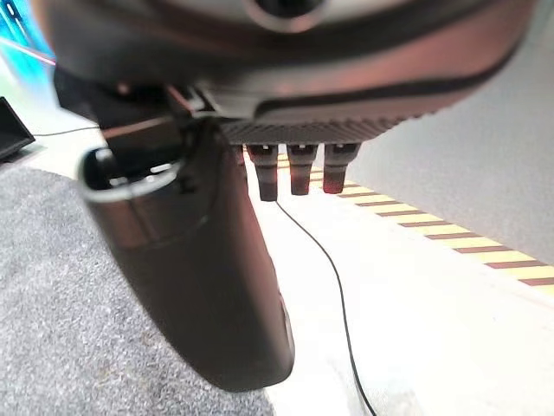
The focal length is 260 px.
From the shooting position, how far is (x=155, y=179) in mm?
48

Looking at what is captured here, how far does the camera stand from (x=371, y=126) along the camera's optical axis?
6.9cm

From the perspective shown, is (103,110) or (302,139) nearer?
(103,110)

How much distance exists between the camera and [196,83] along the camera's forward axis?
4.9 centimetres

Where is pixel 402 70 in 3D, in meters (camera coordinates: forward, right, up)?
(0.050, 0.024, 0.027)

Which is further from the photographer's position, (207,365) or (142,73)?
(207,365)

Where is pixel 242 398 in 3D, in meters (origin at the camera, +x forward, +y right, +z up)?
(0.362, -0.046, -0.252)

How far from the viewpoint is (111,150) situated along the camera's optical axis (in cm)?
5.1

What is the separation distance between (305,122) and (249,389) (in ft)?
0.275

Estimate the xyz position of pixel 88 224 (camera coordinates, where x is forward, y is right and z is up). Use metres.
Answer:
(0.688, -0.491, -0.024)

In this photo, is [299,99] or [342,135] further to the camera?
[342,135]

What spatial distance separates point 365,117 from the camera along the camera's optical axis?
0.061 m

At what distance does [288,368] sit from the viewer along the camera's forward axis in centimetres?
9.4

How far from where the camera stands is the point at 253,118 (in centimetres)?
5.8

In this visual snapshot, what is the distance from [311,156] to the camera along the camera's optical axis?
14.8 centimetres

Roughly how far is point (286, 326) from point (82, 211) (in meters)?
0.847

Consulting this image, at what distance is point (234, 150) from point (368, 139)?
42 millimetres

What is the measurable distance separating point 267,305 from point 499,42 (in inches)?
2.96

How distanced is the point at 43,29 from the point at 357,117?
58 mm

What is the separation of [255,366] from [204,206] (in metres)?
0.055

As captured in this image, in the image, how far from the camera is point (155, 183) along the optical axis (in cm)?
4.7
